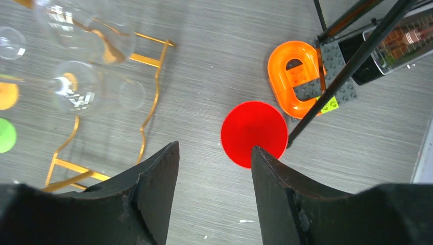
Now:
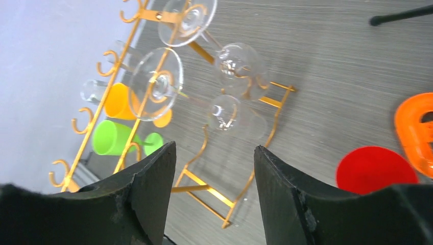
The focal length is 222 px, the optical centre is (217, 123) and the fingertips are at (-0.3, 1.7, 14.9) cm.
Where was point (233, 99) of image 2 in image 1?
[83, 65]
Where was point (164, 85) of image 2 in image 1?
out of view
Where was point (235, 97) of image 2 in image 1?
[86, 63]
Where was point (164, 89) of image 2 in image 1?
out of view
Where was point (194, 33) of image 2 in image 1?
out of view
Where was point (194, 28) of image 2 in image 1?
out of view
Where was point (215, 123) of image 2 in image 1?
[64, 104]
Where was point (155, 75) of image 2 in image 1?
out of view
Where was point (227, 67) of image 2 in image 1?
[57, 19]
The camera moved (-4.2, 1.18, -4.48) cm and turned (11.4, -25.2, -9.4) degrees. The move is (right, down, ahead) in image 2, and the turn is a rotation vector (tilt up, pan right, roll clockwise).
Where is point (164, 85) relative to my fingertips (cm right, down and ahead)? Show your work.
In image 1: out of view, so can't triangulate
Depth by eye ≈ 21.2 cm
Right of the camera ≈ -5.2 cm
Down from the camera ≈ -3.7 cm
Offset = (right, down, depth) − fingertips = (-5.2, -3.7, 21.2) − (-0.3, 1.7, 14.9) = (-4.9, -5.4, 6.3) cm
If I closed now, would that point be between the fingertips? no
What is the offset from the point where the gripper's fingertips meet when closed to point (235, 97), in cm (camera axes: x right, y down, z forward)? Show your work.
In image 1: (86, 63)
Lens distortion: small
Without the rotation = (86, 63) rotated by (-11.4, 25.2, 9.4) degrees = (204, 104)
Shift in x = 204 − 235 = -31 px
Pixels from centre = 204 − 217 = -13 px
Depth = (focal length × move right − pixels from centre × move ahead) / shift = (222 × (-4.2) − (-13) × (-4.48)) / (-31) = (-932.4 − 58.24) / (-31) = -990.64 / (-31) = 32.0 cm
Right of the camera = (x − centre x) × depth / focal length = (235 − 217) × 32.0 / 222 = 2.6 cm
Down from the camera = (y − centre y) × depth / focal length = (97 − 123) × 32.0 / 222 = -3.7 cm
Offset = (right, down, depth) − fingertips = (2.6, -3.7, 32.0) − (-0.3, 1.7, 14.9) = (2.9, -5.4, 17.1) cm
If I closed now, would that point be between the fingertips? no
